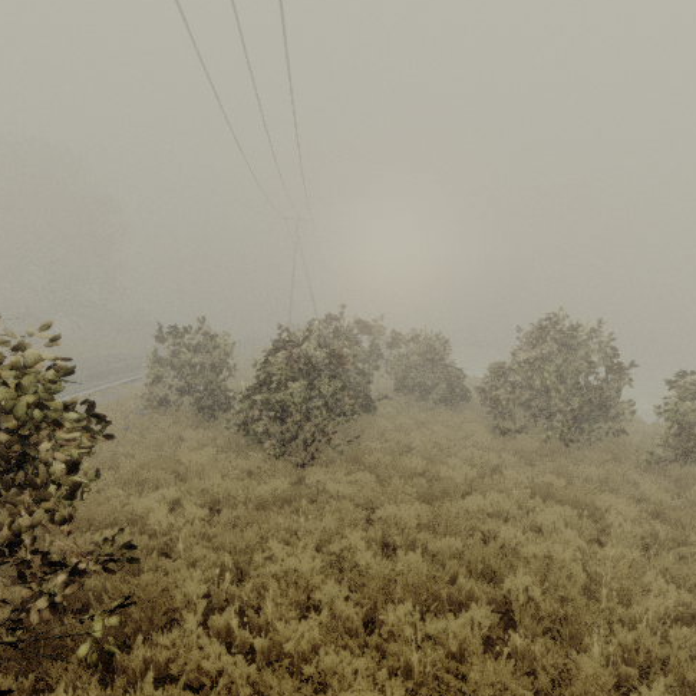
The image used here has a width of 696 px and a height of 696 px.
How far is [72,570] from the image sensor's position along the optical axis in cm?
435

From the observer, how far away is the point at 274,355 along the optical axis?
35.0 feet

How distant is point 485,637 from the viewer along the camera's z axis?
510 centimetres

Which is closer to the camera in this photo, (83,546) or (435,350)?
(83,546)

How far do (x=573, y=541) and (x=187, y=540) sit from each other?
5.69 meters

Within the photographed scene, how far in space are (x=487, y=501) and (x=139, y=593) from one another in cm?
577

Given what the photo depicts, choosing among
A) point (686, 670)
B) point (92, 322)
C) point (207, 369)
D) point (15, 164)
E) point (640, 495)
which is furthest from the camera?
point (92, 322)

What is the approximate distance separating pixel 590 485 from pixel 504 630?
5.29 m

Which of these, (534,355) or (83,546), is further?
(534,355)

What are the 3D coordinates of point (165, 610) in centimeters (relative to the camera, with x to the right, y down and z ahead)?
(-204, 295, 474)

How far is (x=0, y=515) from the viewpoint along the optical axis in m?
3.49

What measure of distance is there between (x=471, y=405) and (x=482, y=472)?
6.96 metres

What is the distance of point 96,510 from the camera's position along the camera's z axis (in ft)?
21.3

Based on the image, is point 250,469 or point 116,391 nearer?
point 250,469

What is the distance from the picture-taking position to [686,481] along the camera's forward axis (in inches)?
407

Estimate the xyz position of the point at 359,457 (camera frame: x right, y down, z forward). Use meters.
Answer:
(0.23, 2.47, 10.08)

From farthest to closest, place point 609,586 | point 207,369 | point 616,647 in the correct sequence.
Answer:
point 207,369
point 609,586
point 616,647

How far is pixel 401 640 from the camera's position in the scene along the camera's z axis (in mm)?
4542
